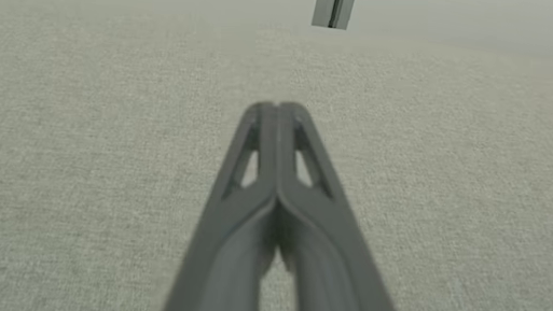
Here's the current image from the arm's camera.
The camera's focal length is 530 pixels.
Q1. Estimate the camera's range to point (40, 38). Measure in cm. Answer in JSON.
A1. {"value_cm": 42.5}

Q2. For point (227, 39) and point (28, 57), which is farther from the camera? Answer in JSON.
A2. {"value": "point (227, 39)"}

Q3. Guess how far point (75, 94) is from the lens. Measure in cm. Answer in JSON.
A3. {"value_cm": 36.1}

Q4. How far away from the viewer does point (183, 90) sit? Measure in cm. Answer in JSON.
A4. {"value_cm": 38.8}

